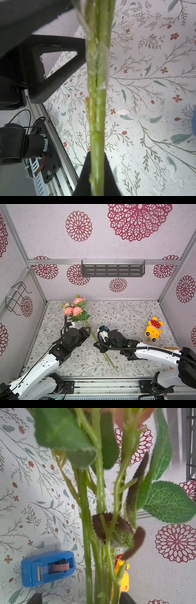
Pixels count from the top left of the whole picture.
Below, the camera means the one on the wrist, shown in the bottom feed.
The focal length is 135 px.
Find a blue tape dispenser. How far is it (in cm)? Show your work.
Pixel: (47, 568)
Edge pixels: (21, 574), (74, 559)
Apparent size = √((74 - 21)² + (574 - 559)²) = 55 px
Real size ≈ 11.7 cm
Depth = focal length · real size / apparent size = 135 · 11.7 / 55 = 28.7 cm
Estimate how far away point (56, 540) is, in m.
0.35
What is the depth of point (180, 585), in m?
0.62
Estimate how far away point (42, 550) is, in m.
0.31
